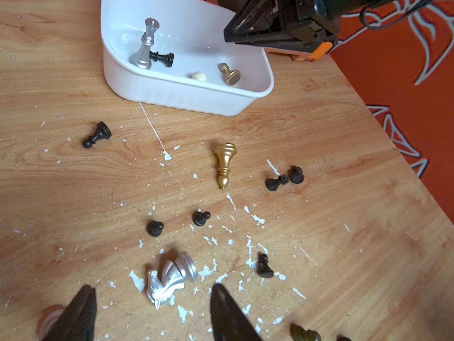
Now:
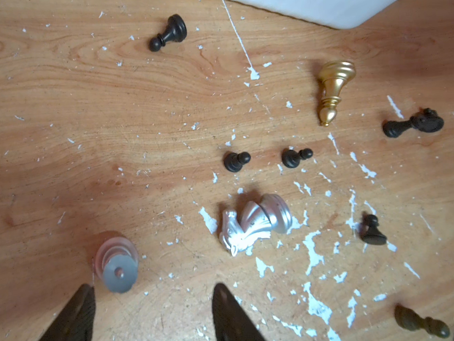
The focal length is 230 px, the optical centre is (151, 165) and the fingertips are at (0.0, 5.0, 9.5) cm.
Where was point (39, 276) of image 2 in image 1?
out of view
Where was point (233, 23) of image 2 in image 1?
[149, 119]
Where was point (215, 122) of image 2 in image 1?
[138, 198]
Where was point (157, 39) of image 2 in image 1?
[88, 140]
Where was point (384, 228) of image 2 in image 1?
[275, 262]
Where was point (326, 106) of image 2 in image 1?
[221, 175]
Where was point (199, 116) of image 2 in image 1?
[126, 194]
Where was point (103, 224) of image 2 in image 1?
[46, 301]
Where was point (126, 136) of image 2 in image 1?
[66, 220]
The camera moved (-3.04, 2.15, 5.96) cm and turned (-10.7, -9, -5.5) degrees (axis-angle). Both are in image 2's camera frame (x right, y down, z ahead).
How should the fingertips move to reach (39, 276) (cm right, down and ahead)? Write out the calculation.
Same point in image 1: out of view, so can't triangulate
Depth by eye ≈ 14.8 cm
Right of the camera ≈ -7.3 cm
Down from the camera ≈ 6.7 cm
Offset = (right, down, depth) − fingertips = (-7.3, 6.7, 14.8) − (0.0, 5.0, 9.5) = (-7.3, 1.7, 5.3) cm
If I closed now, would that point be between the fingertips? no
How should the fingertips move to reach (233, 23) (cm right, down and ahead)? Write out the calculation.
Same point in image 1: (149, 119)
Lens distortion: small, but non-square pixels can throw off triangulation
Depth by eye ≈ 23.0 cm
Right of the camera ≈ 8.1 cm
Down from the camera ≈ -13.2 cm
Offset = (right, down, depth) − fingertips = (8.1, -13.2, 23.0) − (0.0, 5.0, 9.5) = (8.1, -18.2, 13.5) cm
If I closed now, would that point be between the fingertips? no
